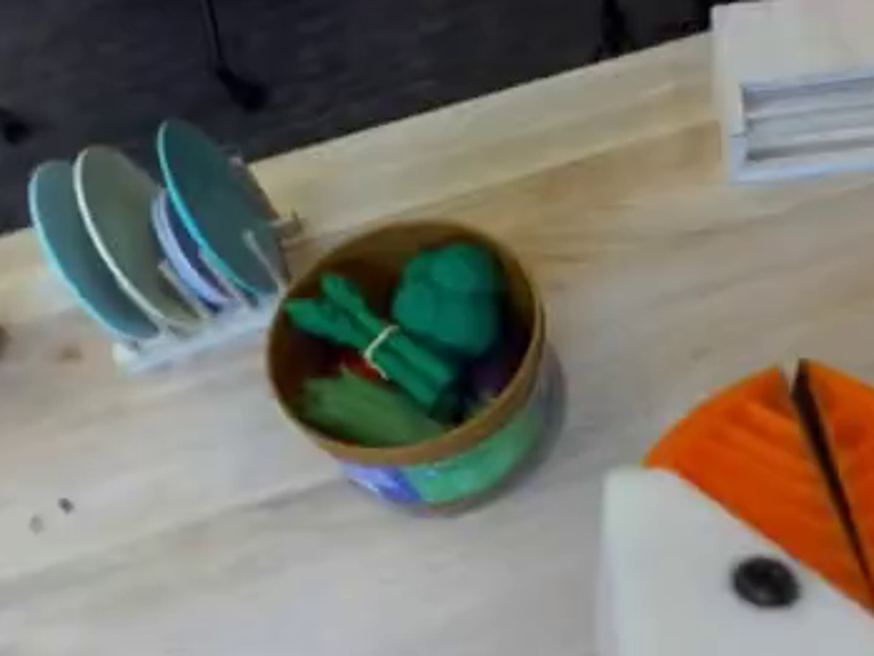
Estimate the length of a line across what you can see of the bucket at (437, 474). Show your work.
Actual size ≈ 15.2 cm
Edges: (323, 259), (527, 463)
Size in pixels = √((527 - 323)² + (463 - 259)²) = 288 px
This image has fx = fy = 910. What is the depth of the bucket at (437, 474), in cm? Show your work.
Depth = focal length · actual size / size in pixels = 910 · 15.2 / 288 = 48.0 cm
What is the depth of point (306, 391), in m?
0.465
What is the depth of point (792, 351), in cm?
52.5
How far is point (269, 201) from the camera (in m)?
0.598
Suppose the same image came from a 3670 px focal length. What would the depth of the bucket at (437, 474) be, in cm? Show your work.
Depth = focal length · actual size / size in pixels = 3670 · 15.2 / 288 = 193.7 cm
